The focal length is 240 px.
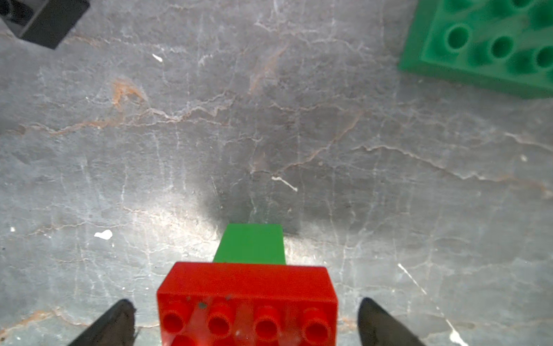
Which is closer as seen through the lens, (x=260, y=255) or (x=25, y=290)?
(x=260, y=255)

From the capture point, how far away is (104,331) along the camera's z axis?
2.70 inches

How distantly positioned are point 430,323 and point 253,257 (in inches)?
4.73

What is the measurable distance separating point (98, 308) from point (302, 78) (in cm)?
18.8

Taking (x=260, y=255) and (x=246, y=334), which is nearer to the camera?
(x=246, y=334)

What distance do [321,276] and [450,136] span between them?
0.095m

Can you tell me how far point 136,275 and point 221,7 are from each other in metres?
0.153

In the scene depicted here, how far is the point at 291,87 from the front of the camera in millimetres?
122

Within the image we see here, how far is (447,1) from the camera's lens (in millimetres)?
100

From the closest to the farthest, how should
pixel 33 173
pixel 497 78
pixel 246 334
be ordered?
pixel 246 334 → pixel 497 78 → pixel 33 173

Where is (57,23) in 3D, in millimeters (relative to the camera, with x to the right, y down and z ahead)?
(-109, -70, 105)

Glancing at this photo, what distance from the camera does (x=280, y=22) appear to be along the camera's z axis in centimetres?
11.6

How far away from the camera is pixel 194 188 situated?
0.131 m

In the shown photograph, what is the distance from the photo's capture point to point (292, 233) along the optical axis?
0.138 metres

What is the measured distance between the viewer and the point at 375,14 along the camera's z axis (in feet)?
0.385

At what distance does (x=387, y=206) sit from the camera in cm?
13.6

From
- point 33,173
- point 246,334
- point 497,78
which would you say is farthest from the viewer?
point 33,173

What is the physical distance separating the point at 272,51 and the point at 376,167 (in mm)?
77

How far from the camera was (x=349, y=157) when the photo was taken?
130 mm

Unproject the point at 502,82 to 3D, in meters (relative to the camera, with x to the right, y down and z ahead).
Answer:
(0.090, -0.034, 0.109)

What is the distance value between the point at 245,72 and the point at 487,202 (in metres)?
0.139

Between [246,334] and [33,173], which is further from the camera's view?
[33,173]

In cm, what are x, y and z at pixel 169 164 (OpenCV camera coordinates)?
(-6.2, -0.5, 12.8)
